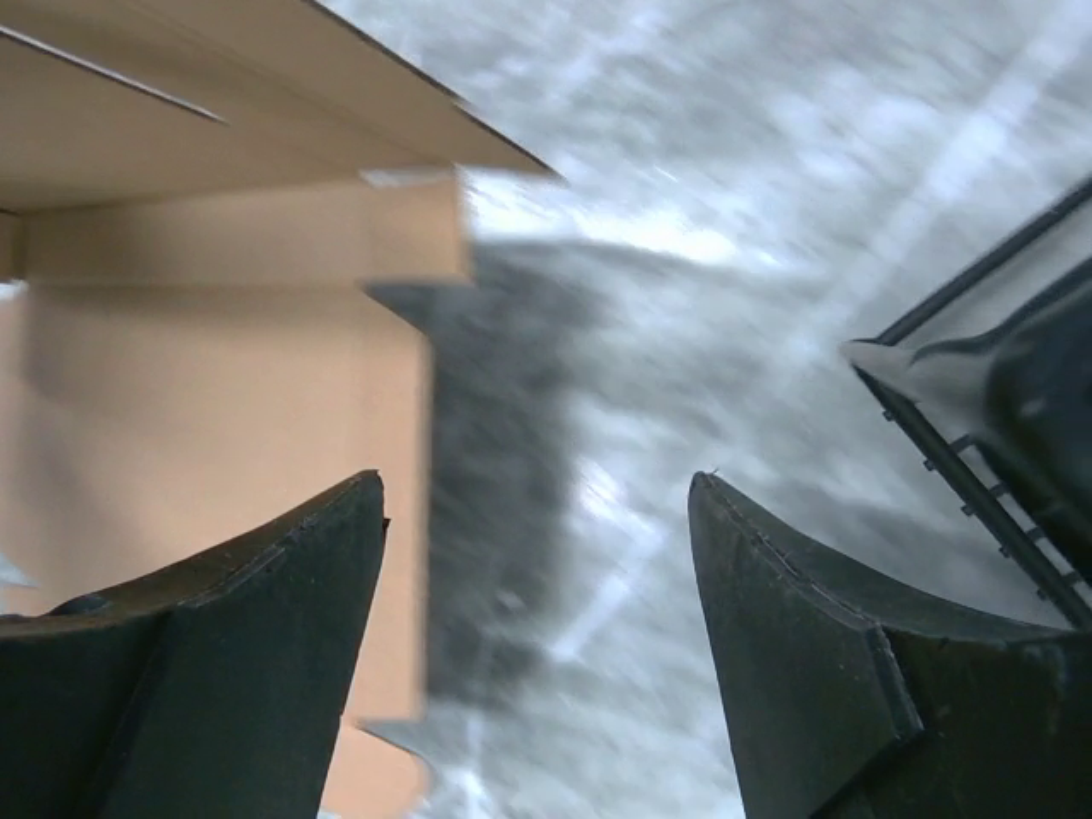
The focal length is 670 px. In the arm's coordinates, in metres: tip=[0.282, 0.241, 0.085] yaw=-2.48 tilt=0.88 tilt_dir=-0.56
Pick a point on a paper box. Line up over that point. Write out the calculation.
Paper box: pixel (198, 350)
Where the gripper would land: (632, 448)
Gap right in the picture ~ -0.142 m
Gap up in the picture ~ 0.031 m
Picture right, in the arm's axes = (cos(yaw), sin(yaw)) = (cos(-2.48), sin(-2.48)) = (-0.789, -0.614)
Picture up, in the arm's axes = (-sin(yaw), cos(yaw)) = (0.614, -0.789)
Move = gap right * picture right + gap up * picture up = -0.142 * (-0.789, -0.614) + 0.031 * (0.614, -0.789) = (0.131, 0.063) m
Goal = tip + move = (0.282, 0.241) + (0.131, 0.063) = (0.413, 0.304) m
Distance to move = sqrt(0.131**2 + 0.063**2) = 0.145 m
Lined up before moving (within 0.02 m)? 0.145 >= 0.02, so no
